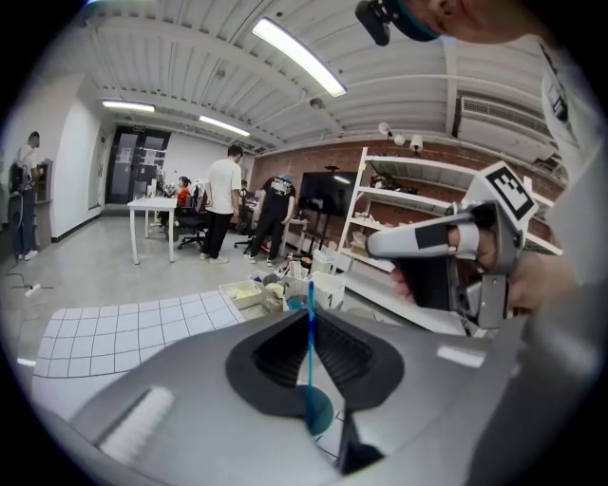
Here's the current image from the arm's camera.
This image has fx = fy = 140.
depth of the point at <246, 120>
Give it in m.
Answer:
I'd say 2.733 m.
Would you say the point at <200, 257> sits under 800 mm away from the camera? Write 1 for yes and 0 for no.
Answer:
0
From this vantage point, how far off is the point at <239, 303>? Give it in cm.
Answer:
116.3 cm or so.
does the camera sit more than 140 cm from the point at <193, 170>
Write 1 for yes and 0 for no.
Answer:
1
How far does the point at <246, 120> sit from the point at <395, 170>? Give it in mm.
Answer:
It comes to 3540 mm.
